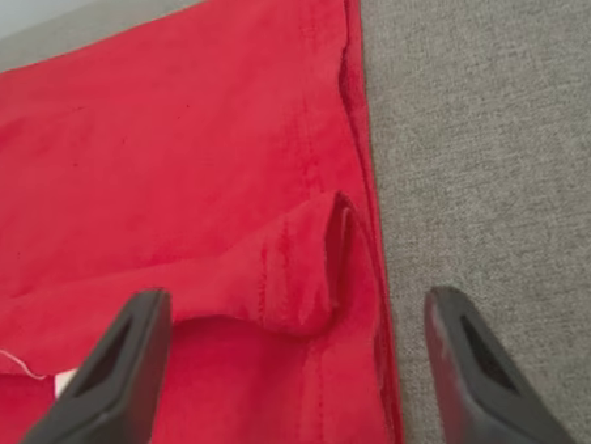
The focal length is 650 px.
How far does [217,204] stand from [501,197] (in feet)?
0.259

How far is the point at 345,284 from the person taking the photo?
14.9 centimetres

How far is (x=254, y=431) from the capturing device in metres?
0.138

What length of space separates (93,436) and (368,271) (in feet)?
0.275

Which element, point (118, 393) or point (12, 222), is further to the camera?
point (12, 222)

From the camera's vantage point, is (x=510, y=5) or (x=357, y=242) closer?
(x=357, y=242)

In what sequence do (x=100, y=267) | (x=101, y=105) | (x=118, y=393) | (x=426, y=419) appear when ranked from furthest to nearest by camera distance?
(x=101, y=105), (x=100, y=267), (x=426, y=419), (x=118, y=393)

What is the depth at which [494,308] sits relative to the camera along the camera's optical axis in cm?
14.1

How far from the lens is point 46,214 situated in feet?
0.708

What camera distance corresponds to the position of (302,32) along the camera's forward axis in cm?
21.7

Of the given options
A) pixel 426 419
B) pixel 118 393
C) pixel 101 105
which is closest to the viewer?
pixel 118 393

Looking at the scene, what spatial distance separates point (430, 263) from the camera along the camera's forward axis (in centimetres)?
15.2

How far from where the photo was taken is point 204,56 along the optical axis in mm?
237

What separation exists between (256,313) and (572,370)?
6.7 centimetres

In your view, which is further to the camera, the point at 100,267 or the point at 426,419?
the point at 100,267

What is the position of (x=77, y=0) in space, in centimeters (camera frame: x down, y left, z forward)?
(-17.3, 17.0, 51.2)

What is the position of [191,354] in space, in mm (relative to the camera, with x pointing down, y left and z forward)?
(32, 25, 155)

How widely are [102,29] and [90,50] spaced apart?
2.4 cm

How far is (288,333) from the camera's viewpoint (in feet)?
0.470

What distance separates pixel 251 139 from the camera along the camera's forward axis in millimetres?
196

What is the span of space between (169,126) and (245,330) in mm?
94

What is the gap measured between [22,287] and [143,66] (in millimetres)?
99

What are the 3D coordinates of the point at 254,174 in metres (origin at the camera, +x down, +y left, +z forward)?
(-0.013, 0.012, 0.187)
